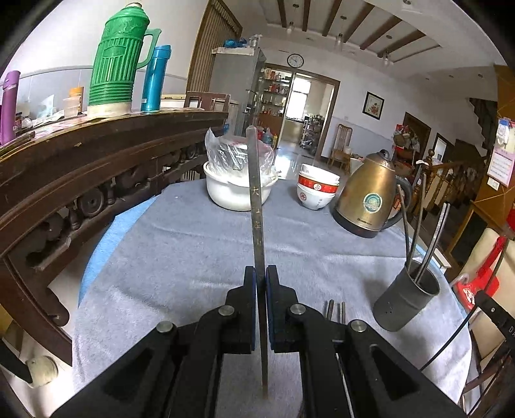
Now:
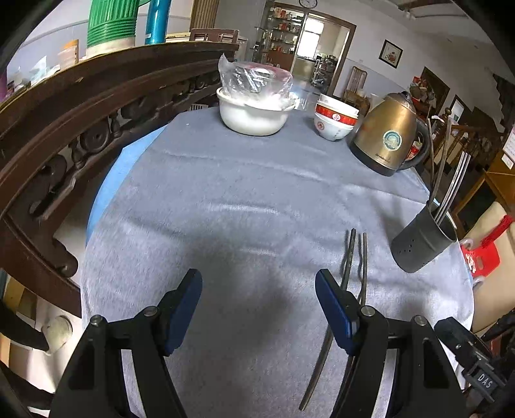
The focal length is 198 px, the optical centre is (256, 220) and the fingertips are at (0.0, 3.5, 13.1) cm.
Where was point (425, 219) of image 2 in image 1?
[403, 281]
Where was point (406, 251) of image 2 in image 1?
[387, 313]
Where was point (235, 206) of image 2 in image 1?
[217, 284]
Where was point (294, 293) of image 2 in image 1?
[271, 365]
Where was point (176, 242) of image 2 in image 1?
[161, 315]
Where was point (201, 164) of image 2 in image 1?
[186, 240]
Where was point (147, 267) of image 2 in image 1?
[134, 334]
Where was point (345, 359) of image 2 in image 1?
out of view
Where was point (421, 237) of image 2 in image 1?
[401, 298]
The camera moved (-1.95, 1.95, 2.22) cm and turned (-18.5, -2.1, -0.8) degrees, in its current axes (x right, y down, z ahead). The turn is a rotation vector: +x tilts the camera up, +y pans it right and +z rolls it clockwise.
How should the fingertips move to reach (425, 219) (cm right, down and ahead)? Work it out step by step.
Match in image 1: (403, 281)
Lens distortion: too large to triangulate
Depth ≈ 20.6 cm
Right of the camera ≈ 24.0 cm
Down from the camera ≈ -0.2 cm
From the fingertips = (right, down, depth) - fingertips = (24.0, -0.2, 20.6) - (0.0, 3.5, 13.1) = (24.0, -3.7, 7.5) cm
Would the fingertips close on that exact spot? no
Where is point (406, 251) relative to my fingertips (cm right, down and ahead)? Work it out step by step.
Match in image 1: (387, 313)
Lens distortion: too large to triangulate
Depth ≈ 24.1 cm
Right of the camera ≈ 23.2 cm
Down from the camera ≈ 4.9 cm
From the fingertips = (right, down, depth) - fingertips = (23.2, 4.9, 24.1) - (0.0, 3.5, 13.1) = (23.2, 1.4, 11.0) cm
Would the fingertips close on that exact spot? no
